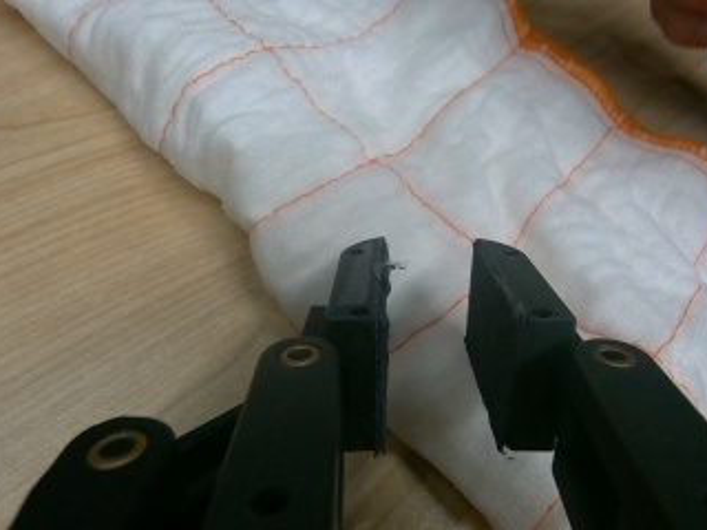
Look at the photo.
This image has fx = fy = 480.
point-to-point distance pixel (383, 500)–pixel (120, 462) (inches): 2.5
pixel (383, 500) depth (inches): 4.0
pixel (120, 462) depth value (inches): 2.2
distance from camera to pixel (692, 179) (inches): 6.0
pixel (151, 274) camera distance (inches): 4.8
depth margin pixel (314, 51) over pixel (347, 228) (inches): 1.0
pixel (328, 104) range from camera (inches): 5.5
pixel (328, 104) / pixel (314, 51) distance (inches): 0.8
